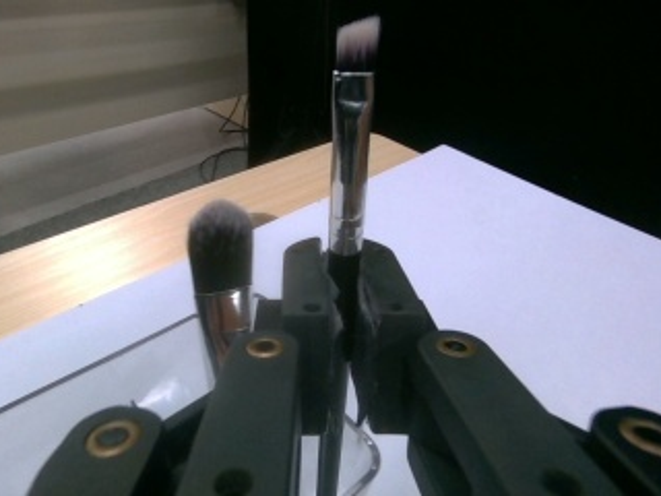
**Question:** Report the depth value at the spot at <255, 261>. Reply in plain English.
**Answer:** Around 30.0 centimeters.

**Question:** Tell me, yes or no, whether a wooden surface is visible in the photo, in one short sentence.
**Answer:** Yes, a light wooden surface is visible.

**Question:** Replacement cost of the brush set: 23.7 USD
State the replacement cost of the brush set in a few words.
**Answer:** 23.7 USD

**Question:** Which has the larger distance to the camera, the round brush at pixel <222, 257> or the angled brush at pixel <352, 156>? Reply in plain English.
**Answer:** The round brush is the more distant one.

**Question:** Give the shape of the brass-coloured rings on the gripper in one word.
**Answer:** Circular

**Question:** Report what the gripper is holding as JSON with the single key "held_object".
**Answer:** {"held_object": "makeup brush with an angled tip"}

